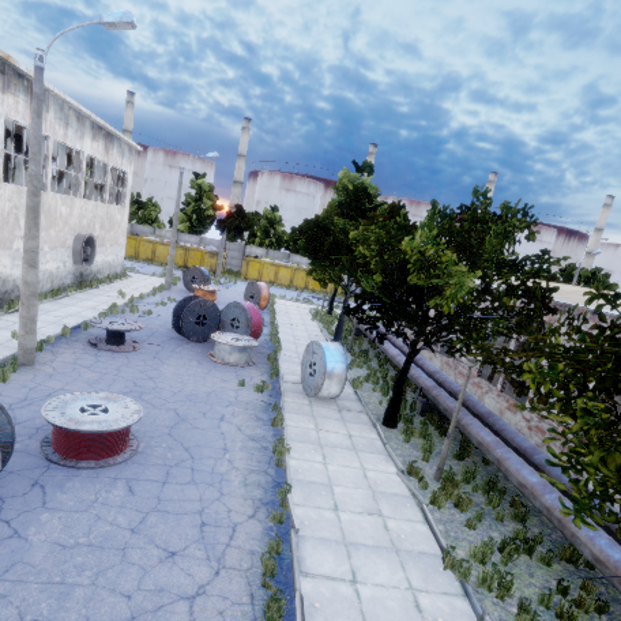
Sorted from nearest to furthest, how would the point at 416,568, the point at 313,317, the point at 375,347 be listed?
the point at 416,568 → the point at 375,347 → the point at 313,317

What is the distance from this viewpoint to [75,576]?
5909 mm

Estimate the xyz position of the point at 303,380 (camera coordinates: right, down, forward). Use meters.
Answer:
(-0.31, 2.69, 16.24)

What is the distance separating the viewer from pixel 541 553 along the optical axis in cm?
868

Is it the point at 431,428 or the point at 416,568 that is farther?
the point at 431,428

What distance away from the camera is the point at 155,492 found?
828 centimetres

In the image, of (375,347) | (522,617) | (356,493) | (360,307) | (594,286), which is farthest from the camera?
(375,347)

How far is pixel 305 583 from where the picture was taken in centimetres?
677

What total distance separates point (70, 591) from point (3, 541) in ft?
5.16

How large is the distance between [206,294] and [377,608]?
26667mm

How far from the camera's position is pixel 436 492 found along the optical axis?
9943 mm

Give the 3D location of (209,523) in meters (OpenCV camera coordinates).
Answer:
(-1.90, 3.98, 7.70)

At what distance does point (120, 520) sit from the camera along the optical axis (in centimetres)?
726

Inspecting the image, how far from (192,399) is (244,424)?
6.87 feet

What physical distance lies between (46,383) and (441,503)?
11.3 meters

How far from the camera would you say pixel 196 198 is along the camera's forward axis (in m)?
56.7

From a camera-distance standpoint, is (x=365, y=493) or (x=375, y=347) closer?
(x=365, y=493)

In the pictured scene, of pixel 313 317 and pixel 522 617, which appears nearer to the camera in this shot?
pixel 522 617

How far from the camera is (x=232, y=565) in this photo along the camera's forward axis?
679 cm

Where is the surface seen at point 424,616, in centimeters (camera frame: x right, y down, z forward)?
(180, 488, 664)

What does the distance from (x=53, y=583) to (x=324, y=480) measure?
5.97m

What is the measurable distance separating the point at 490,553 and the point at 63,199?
25.2 metres

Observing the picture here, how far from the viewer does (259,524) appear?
7974 millimetres
